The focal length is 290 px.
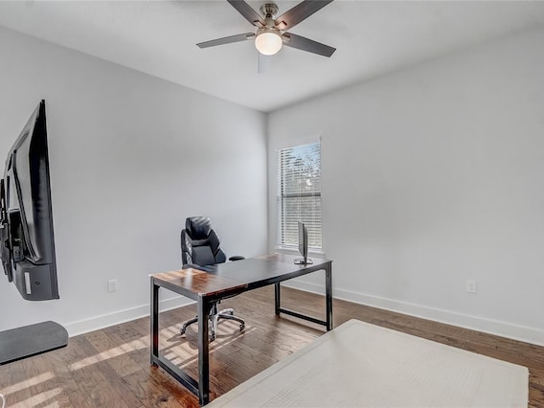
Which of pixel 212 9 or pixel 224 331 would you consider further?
pixel 224 331

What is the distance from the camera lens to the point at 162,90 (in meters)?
3.57

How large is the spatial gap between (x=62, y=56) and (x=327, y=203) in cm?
340

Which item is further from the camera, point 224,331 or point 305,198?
point 305,198

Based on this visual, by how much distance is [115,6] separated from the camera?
2.28m

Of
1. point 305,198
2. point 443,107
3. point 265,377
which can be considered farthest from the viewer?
point 305,198

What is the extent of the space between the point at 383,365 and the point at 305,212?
258 centimetres

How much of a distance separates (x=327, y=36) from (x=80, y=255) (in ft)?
10.4

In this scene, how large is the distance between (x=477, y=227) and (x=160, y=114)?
368cm

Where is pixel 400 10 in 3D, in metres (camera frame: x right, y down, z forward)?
(1.03, -1.56, 2.38)

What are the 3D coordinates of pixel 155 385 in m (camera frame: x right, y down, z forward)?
(-0.81, 1.26, 2.03)

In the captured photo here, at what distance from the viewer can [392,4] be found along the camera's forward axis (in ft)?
7.59

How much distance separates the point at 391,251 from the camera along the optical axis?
138 inches

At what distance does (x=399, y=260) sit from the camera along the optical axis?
3.44m

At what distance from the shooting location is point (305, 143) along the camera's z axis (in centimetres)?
442

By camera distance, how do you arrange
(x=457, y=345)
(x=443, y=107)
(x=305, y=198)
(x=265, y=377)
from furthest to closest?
(x=305, y=198) > (x=443, y=107) > (x=457, y=345) > (x=265, y=377)

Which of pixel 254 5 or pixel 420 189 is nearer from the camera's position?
pixel 254 5

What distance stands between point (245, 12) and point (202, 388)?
247cm

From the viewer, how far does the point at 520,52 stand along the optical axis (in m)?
2.72

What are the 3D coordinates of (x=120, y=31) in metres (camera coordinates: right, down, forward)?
(-1.35, -1.53, 2.60)

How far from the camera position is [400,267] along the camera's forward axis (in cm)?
343

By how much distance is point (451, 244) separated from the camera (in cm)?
308

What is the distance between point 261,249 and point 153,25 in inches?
132
